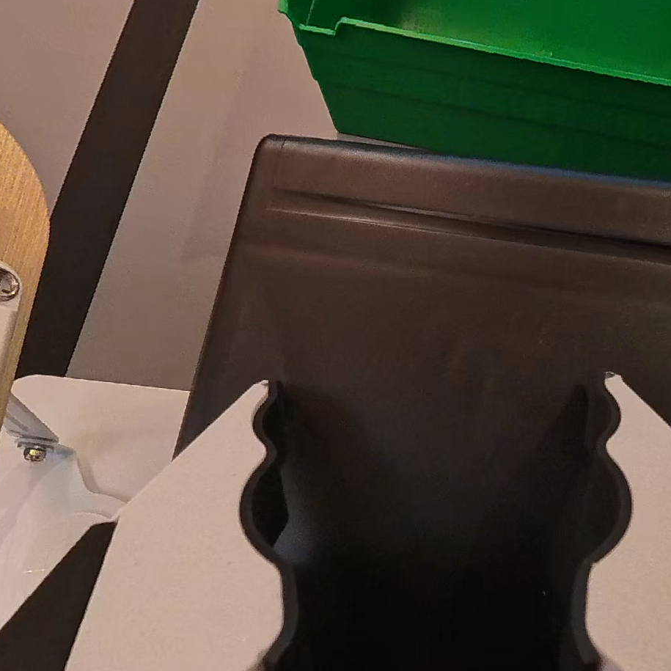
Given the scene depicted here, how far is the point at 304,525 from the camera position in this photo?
0.14 meters

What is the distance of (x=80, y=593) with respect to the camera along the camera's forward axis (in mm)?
79

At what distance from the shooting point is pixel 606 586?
68mm

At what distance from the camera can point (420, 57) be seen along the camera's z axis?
35.7cm

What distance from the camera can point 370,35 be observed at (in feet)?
1.17

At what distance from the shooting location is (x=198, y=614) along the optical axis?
2.89 inches

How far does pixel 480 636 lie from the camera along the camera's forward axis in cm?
12.4

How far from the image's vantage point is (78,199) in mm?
468

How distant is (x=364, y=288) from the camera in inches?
6.47

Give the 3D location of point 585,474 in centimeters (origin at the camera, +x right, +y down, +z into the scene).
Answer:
(6.2, 3.5, 13.3)
